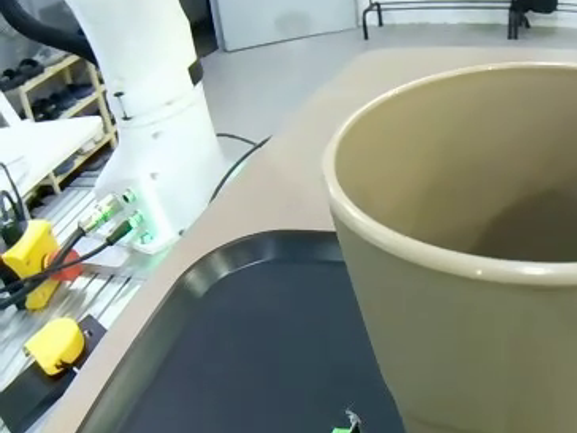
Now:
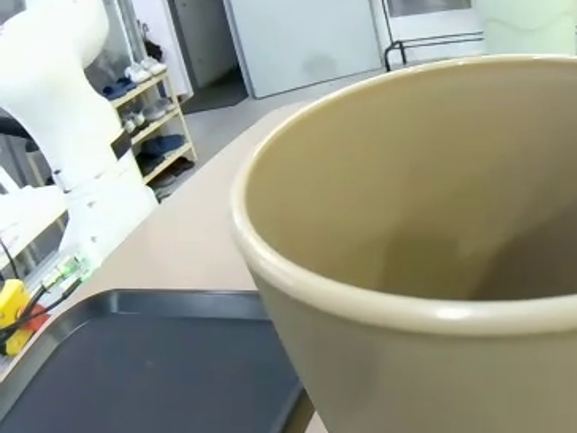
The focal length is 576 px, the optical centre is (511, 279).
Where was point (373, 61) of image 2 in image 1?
[348, 21]
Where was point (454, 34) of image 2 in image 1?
[434, 0]
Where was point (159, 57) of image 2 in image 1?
hidden
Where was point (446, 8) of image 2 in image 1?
out of view
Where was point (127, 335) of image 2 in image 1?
[317, 286]
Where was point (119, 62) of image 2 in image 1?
hidden
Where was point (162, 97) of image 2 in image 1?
hidden
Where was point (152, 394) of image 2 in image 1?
hidden
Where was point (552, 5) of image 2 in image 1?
out of view
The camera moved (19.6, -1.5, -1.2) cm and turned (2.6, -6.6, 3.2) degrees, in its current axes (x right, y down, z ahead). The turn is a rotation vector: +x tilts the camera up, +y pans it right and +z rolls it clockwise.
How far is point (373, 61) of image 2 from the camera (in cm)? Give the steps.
Same point in image 1: (348, 21)
Lens distortion: too large to triangulate
Depth by eye ≈ 386.0 cm
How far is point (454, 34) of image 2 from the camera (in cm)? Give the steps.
Same point in image 1: (434, 0)
Lens distortion: too large to triangulate
Depth by eye ≈ 373.0 cm
